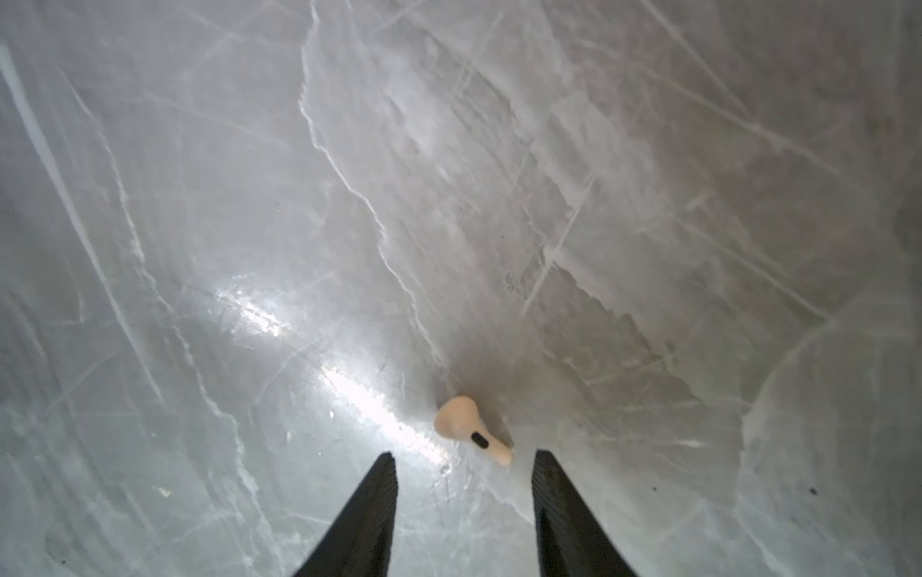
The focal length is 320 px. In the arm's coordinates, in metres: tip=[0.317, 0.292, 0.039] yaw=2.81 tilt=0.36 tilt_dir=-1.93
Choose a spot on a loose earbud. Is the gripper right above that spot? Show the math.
Loose earbud: pixel (469, 429)
Going straight down, the gripper lands at: (460, 429)
Offset right in the image ≈ 0.003 m
Offset up in the image ≈ 0.000 m
Image right, in the arm's axes = (cos(yaw), sin(yaw)) = (cos(2.81), sin(2.81)) = (-0.946, 0.326)
Image up, in the arm's axes = (-sin(yaw), cos(yaw)) = (-0.326, -0.946)
Move = offset right × image right + offset up × image up = 0.003 × (-0.946, 0.326) + 0.000 × (-0.326, -0.946) = (-0.003, 0.001) m
Target = tip + move = (0.317, 0.292) + (-0.003, 0.001) = (0.314, 0.293) m
Distance to move = √((-0.003)² + 0.001²) = 0.003 m
Lined up (within 0.02 m)? 0.003 < 0.02, so yes
